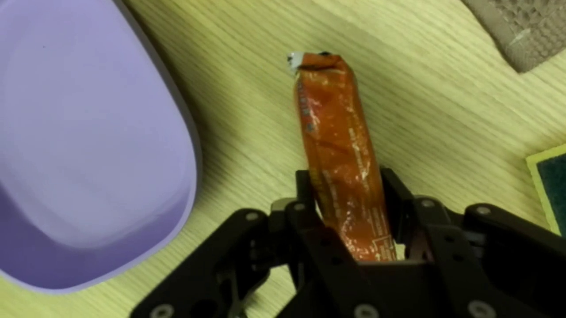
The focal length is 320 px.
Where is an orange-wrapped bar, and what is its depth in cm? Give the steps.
Position in the image: (331, 111)
Edge pixels: (308, 163), (373, 150)
Apparent span = √((373 - 308)² + (163 - 150)²) = 66 px
Actual span ≈ 2.9 cm
Distance from the camera = focal length × actual span / apparent span = 320 × 2.9 / 66 = 14.1 cm
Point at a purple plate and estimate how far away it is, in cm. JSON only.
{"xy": [89, 111], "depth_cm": 19.8}
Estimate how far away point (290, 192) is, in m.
0.19
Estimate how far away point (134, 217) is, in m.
0.21
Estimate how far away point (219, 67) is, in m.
0.18
